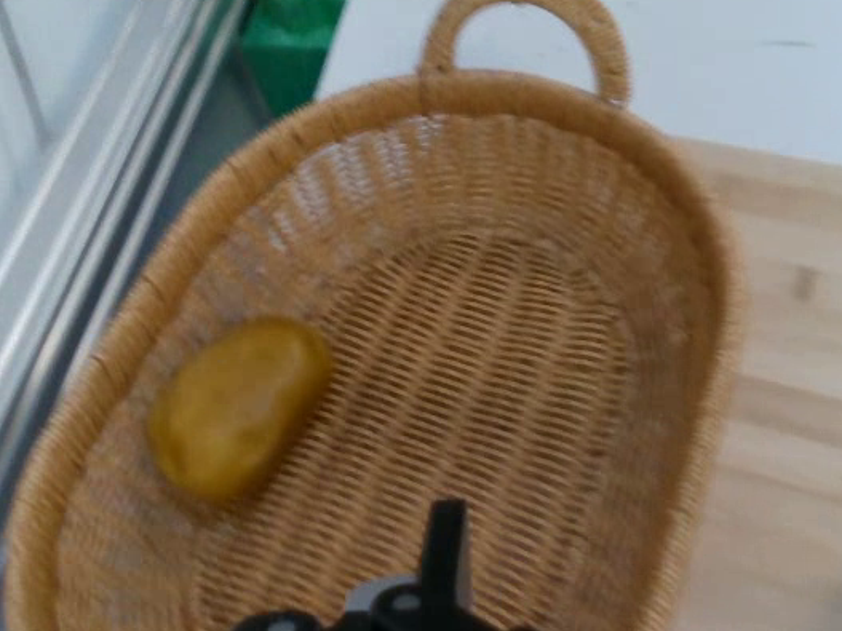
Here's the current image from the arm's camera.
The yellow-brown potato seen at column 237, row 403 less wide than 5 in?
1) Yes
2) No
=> 1)
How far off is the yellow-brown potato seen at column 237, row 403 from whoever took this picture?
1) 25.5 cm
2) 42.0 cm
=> 2)
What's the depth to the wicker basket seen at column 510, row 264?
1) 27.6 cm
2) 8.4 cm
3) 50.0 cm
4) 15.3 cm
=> 3)
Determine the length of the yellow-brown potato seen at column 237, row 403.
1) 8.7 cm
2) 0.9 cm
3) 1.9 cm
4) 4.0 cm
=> 1)
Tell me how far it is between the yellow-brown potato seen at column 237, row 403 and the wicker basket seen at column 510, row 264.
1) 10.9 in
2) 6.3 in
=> 2)
